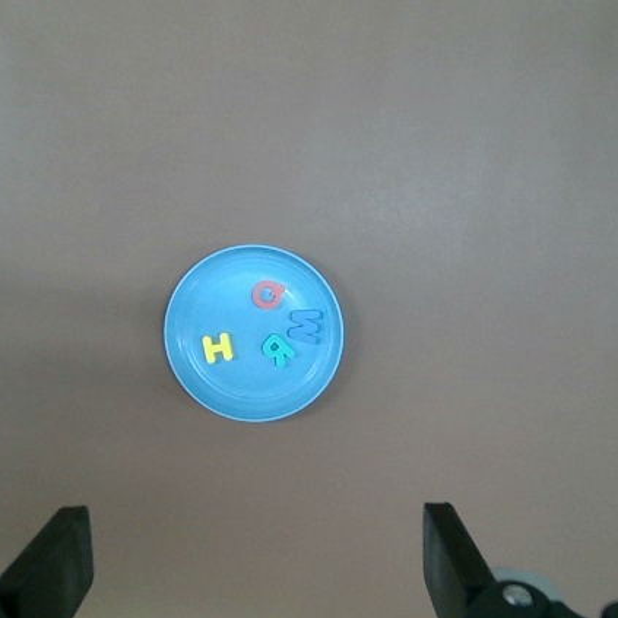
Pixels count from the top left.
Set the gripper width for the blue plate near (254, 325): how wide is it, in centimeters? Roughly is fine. 20 centimeters
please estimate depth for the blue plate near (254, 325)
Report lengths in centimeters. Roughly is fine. 64 centimeters
